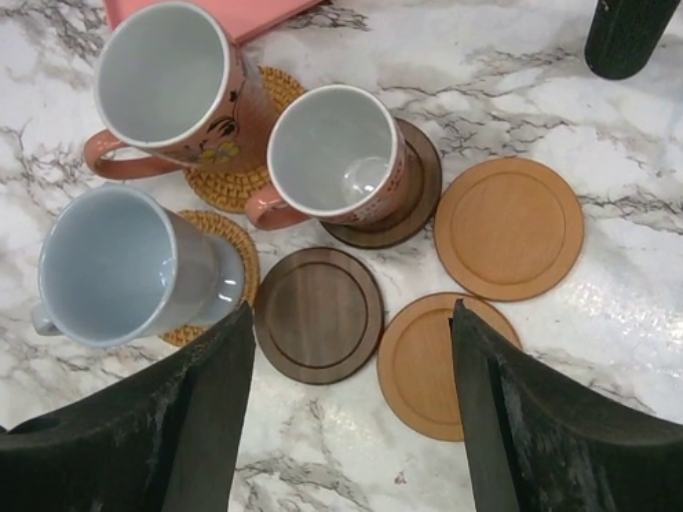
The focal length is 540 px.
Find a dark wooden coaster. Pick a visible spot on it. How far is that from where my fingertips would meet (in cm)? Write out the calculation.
Where the fingertips would meet: pixel (351, 322), depth ≈ 14.9 cm
Dark wooden coaster: pixel (320, 299), depth ≈ 35.7 cm
Forward = object depth - fingertip depth = 35.7 - 14.9 = 20.8 cm
Right of the fingertips ≈ -2.9 cm
Down from the fingertips ≈ 1.2 cm
Total distance = √(forward² + right² + down²) = √(20.8² + (-2.9)² + 1.2²) = 21.0 cm
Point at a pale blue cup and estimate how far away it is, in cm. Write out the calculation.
Pixel: (127, 271)
Edge pixels: (41, 250), (240, 298)
Apparent span = √((240 - 41)² + (298 - 250)²) = 205 px
Actual span ≈ 12.2 cm
Depth = focal length × actual span / apparent span = 540 × 12.2 / 205 = 32.1 cm
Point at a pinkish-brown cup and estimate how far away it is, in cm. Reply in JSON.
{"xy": [335, 152], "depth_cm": 33.0}
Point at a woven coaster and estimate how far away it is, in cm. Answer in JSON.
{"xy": [227, 192], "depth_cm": 38.1}
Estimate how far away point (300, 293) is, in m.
0.360
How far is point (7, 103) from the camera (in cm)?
44.9
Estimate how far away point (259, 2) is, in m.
0.399
